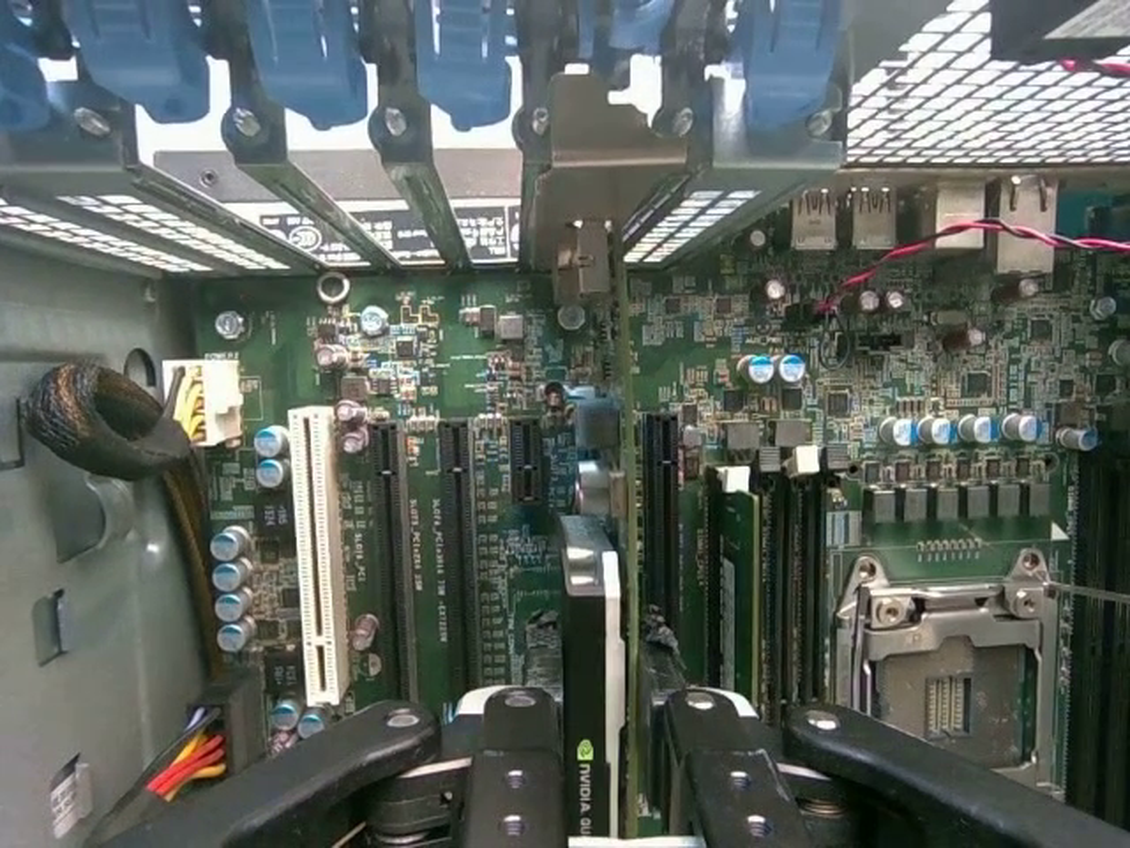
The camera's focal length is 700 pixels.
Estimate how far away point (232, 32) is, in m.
0.090
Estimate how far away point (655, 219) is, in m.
0.140
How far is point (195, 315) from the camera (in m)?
0.201
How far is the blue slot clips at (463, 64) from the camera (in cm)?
8.8
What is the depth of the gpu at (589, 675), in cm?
14.0
